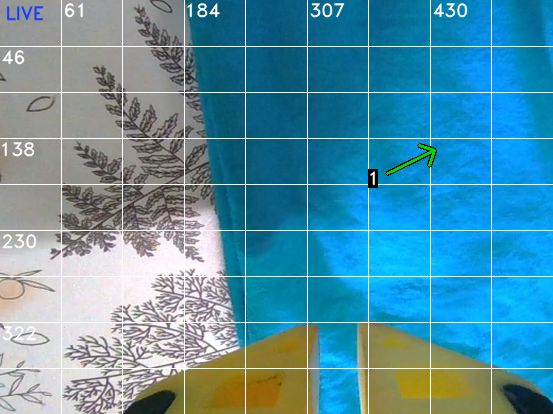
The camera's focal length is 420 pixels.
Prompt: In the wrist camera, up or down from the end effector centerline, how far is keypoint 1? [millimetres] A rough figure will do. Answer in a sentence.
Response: Seen from the wrist camera, keypoint 1 sits off the gripper axis vertically, at 27 mm up.

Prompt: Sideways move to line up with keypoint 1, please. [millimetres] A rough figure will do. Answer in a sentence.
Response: Relative to the jaws, the side-to-side position of keypoint 1 is 30 mm right.

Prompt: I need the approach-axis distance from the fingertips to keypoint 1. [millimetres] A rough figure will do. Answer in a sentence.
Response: The forward distance from the fingertips along the gripper's axis to keypoint 1 is 53 mm.

